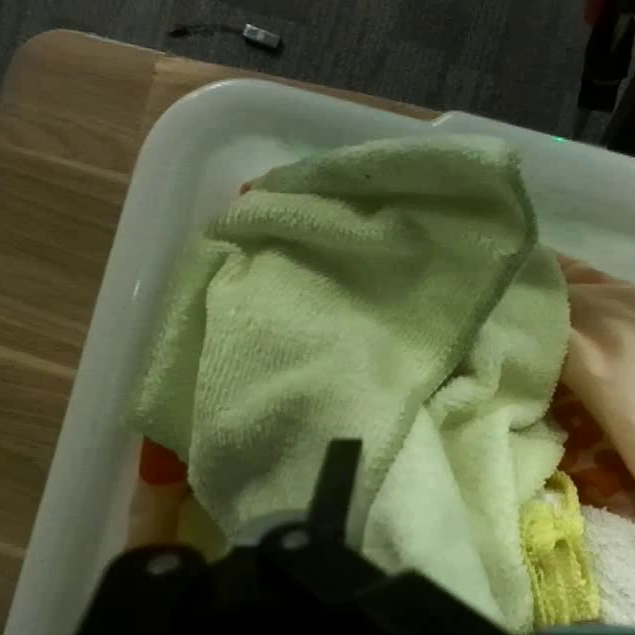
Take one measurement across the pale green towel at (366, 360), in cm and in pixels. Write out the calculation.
Actual size ≈ 14.0 cm
Opposite edges: (162, 324), (552, 393)
Size in the image = √((552 - 162)² + (393 - 324)²) = 396 px
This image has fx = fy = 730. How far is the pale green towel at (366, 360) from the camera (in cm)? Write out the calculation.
Depth = focal length × actual size / size in the image = 730 × 14.0 / 396 = 25.8 cm
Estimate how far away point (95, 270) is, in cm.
61.8
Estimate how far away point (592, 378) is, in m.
0.260
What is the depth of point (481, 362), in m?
0.255
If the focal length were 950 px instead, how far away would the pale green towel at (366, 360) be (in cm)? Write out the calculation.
Depth = focal length × actual size / size in the image = 950 × 14.0 / 396 = 33.6 cm
